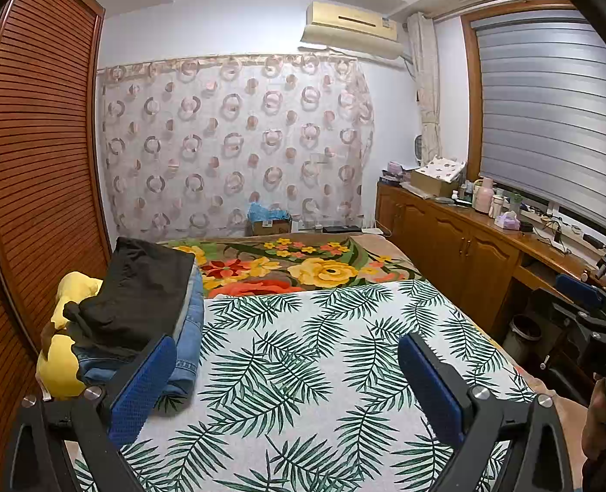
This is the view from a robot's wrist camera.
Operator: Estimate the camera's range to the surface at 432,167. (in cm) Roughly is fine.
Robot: The depth is 190 cm.
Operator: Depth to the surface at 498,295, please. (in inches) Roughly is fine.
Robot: The camera is 47 in from the surface at 498,295.
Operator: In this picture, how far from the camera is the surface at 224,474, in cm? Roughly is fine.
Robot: Close to 20 cm.
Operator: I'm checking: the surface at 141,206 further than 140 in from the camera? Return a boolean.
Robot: false
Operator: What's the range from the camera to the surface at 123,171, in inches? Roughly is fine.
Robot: The camera is 68 in from the surface at 123,171.
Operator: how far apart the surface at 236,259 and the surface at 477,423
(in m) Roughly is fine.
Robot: I'd say 1.29 m.
